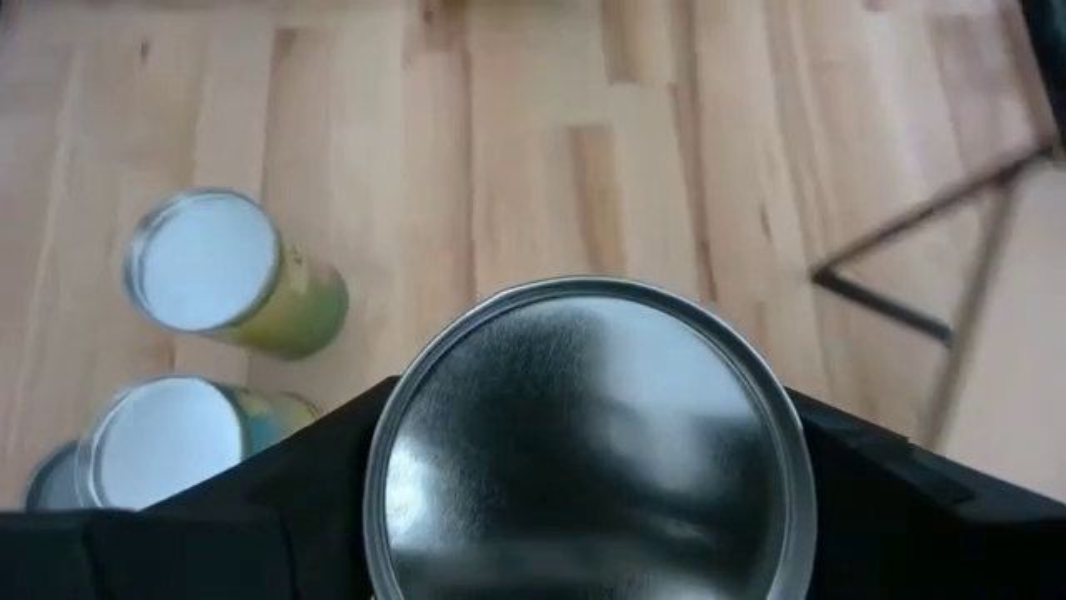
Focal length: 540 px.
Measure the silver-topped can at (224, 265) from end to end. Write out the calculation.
Physical size ~ 11.0 cm
Opposite edges: (130, 242), (347, 296)
Size in pixels = sqrt((347 - 130)**2 + (296 - 242)**2) = 224 px
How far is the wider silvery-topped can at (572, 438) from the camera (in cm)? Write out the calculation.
Physical size ~ 6.5 cm
Opposite edges: (375, 439), (801, 437)
Size in pixels = sqrt((801 - 375)**2 + (439 - 437)**2) = 426 px
Depth = focal length * physical size / size in pixels = 540 * 6.5 / 426 = 8.2 cm
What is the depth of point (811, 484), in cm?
8.1
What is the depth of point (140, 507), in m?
0.212
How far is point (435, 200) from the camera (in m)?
0.347
